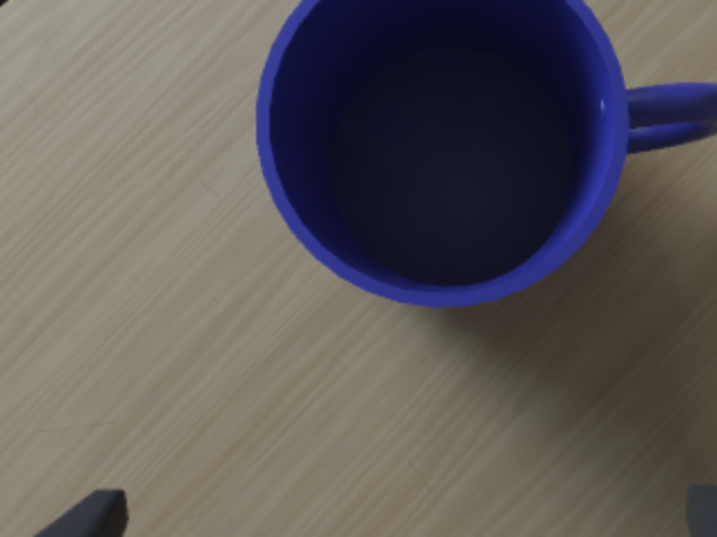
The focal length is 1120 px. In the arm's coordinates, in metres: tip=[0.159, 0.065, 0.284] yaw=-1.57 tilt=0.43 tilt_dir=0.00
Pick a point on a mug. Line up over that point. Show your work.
Mug: pixel (455, 121)
Where the gripper would land: (442, 380)
Error right in the picture ~ 0.004 m
Error up in the picture ~ 0.082 m
Picture right, in the arm's axes = (cos(yaw), sin(yaw)) = (cos(-1.57), sin(-1.57)) = (0.001, -1.000)
Picture up, in the arm's axes = (-sin(yaw), cos(yaw)) = (1.000, 0.001)
Move = error right * picture right + error up * picture up = 0.004 * (0.001, -1.000) + 0.082 * (1.000, 0.001) = (0.082, -0.004) m
New position = tip + move = (0.159, 0.065) + (0.082, -0.004) = (0.241, 0.061) m
Distance to move = sqrt(0.082**2 + (-0.004)**2) = 0.082 m
Lined up before moving (within 0.02 m)? 0.082 >= 0.02, so no
